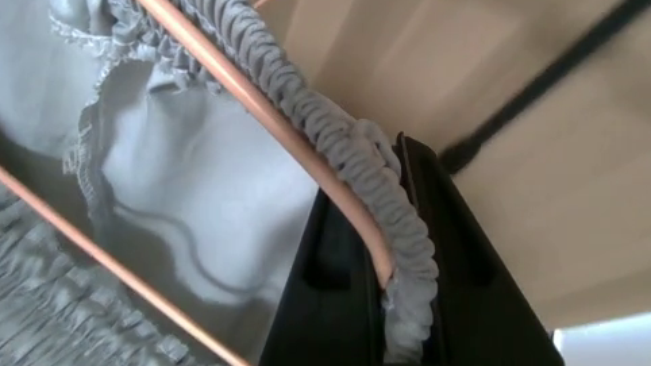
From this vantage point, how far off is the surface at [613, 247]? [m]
Looks like 1.041m.
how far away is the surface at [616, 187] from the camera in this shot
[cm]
The depth is 86.9cm.
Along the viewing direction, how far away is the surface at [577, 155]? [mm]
832mm.
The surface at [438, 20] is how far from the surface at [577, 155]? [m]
Looks like 0.403m.
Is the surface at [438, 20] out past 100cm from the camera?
No
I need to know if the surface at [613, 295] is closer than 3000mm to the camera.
Yes
